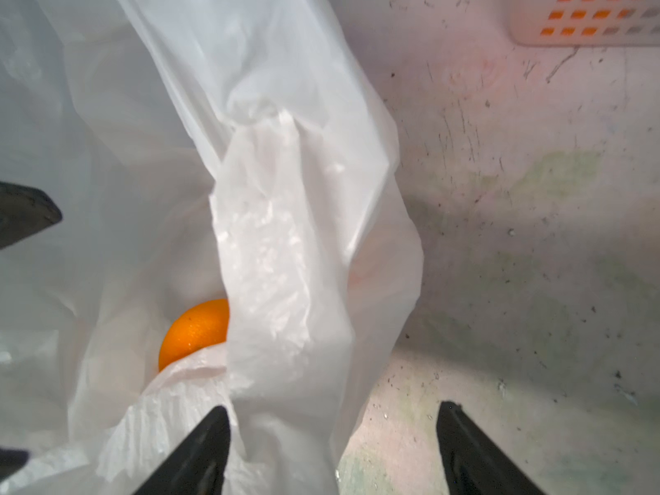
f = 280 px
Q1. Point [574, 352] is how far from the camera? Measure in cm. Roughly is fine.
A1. The camera is 16cm from point [574, 352].

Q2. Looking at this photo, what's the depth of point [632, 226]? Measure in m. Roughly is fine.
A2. Close to 0.16m.

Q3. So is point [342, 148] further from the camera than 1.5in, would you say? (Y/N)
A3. Y

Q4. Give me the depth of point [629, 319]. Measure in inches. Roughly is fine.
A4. Point [629, 319] sits about 6in away.

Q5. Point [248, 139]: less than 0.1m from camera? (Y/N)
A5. Y

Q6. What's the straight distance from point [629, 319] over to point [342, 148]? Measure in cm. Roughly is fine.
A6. Around 20cm, point to point.

